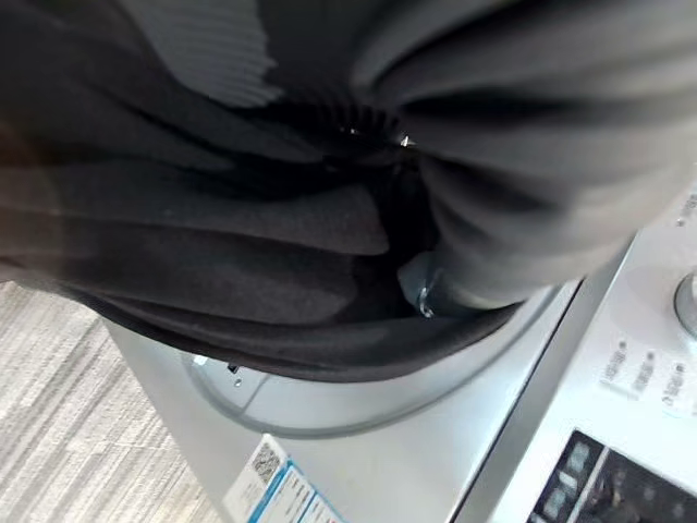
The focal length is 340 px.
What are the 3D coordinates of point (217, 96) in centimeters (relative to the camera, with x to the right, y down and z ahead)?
(-2.7, -3.7, 6.8)

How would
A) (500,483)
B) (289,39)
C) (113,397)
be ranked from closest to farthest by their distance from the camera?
(289,39)
(500,483)
(113,397)

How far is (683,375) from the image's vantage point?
18.6cm

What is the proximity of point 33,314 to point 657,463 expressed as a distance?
74.2 centimetres

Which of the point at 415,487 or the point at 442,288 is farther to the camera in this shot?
the point at 415,487

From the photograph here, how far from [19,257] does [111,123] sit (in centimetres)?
5.1

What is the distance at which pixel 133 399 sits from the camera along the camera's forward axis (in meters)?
0.662

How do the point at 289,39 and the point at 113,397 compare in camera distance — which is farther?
the point at 113,397

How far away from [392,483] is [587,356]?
0.470ft

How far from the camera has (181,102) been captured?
0.070 meters

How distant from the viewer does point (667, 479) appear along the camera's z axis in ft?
0.565

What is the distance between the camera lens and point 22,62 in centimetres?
7.9

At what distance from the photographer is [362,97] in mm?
68

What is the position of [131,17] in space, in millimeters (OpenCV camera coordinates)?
(-45, -53, 69)

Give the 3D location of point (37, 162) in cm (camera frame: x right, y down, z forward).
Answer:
(-8.6, -3.2, 9.3)

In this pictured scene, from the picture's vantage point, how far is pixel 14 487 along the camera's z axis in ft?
1.851

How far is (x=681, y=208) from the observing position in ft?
0.706

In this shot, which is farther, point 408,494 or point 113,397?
point 113,397

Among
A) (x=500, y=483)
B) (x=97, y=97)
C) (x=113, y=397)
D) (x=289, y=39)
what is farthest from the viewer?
(x=113, y=397)

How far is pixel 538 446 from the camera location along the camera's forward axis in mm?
196

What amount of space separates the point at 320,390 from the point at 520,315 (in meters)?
0.153

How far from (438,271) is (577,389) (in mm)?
168

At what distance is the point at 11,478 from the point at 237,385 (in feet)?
1.939
